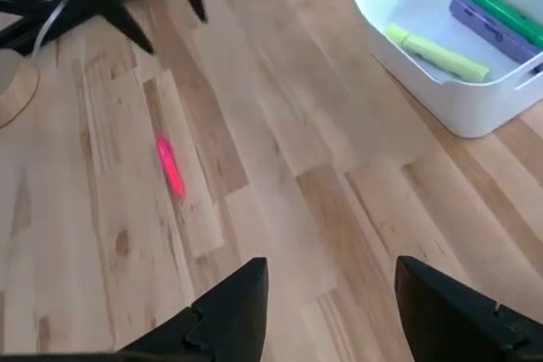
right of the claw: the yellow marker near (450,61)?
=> yes
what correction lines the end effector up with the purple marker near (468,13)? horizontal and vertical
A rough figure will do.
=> right 157 millimeters and up 104 millimeters
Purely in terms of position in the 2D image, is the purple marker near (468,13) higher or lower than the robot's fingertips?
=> higher
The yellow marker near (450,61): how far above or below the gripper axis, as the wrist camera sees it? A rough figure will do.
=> up 59 millimeters
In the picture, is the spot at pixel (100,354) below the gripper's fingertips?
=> yes
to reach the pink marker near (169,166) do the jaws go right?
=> no
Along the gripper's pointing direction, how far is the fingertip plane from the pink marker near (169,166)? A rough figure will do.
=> 313 millimeters
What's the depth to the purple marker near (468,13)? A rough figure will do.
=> 373 millimeters
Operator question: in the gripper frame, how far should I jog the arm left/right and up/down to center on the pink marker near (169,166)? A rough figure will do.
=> left 157 millimeters and down 51 millimeters
